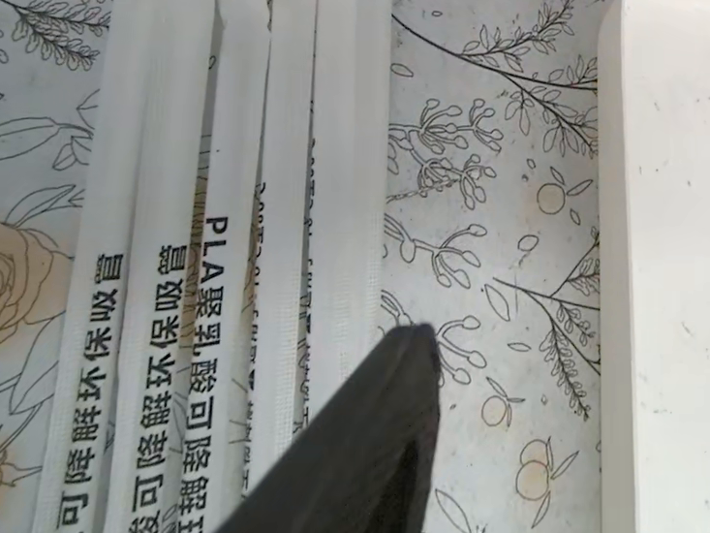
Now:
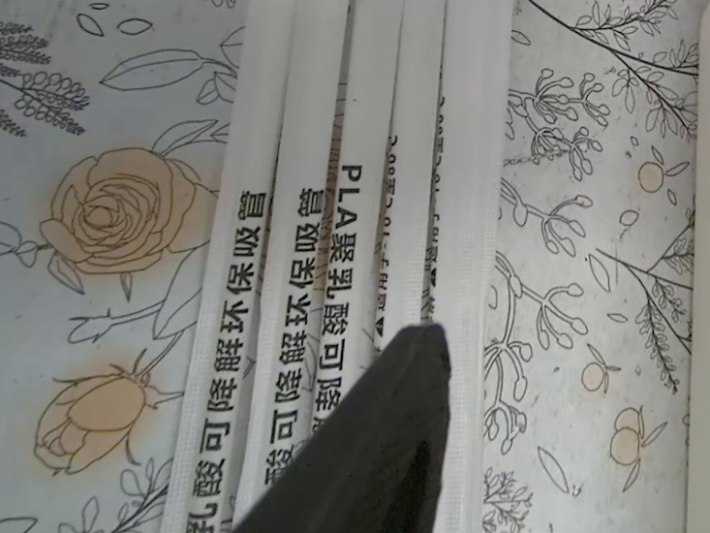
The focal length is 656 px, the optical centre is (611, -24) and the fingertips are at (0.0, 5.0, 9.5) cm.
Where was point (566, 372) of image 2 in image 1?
[463, 409]
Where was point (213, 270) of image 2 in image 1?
[69, 338]
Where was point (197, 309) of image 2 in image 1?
[55, 380]
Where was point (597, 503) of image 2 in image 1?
out of view
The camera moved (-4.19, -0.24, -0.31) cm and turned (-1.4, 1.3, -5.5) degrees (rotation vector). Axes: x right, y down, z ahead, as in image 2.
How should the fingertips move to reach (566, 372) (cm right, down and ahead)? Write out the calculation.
Same point in image 1: (463, 409)
Lens distortion: small
With the camera's turn undone = (463, 409) rotated by (1.4, -1.3, 5.5) degrees = (410, 372)
Shift in x = 410 - 566 = -156 px
Pixels from centre = 410 - 611 = -201 px
Depth = (focal length * move right - pixels from centre * move ahead) / shift = (656 * (-4.19) - (-201) * (-0.31)) / (-156) = (-2748.64 - 62.31) / (-156) = -2810.95 / (-156) = 18.0 cm
Right of the camera: about -1.3 cm
Down from the camera: about 10.2 cm
Offset = (right, down, depth) - fingertips = (-1.3, 10.2, 18.0) - (0.0, 5.0, 9.5) = (-1.3, 5.2, 8.5) cm
Is that point where the fingertips would close? no
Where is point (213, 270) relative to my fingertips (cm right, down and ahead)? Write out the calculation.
Same point in image 1: (69, 338)
Lens distortion: small
With the camera's turn undone = (69, 338) rotated by (1.4, -1.3, 5.5) degrees = (18, 270)
Shift in x = 18 - 213 = -195 px
Pixels from centre = 18 - 611 = -593 px
Depth = (focal length * move right - pixels from centre * move ahead) / shift = (656 * (-4.19) - (-593) * (-0.31)) / (-195) = (-2748.64 - 183.83) / (-195) = -2932.47 / (-195) = 15.0 cm
Right of the camera: about -9.2 cm
Down from the camera: about 6.3 cm
Offset = (right, down, depth) - fingertips = (-9.2, 6.3, 15.0) - (0.0, 5.0, 9.5) = (-9.2, 1.3, 5.5) cm
Is that point where the fingertips would close? no
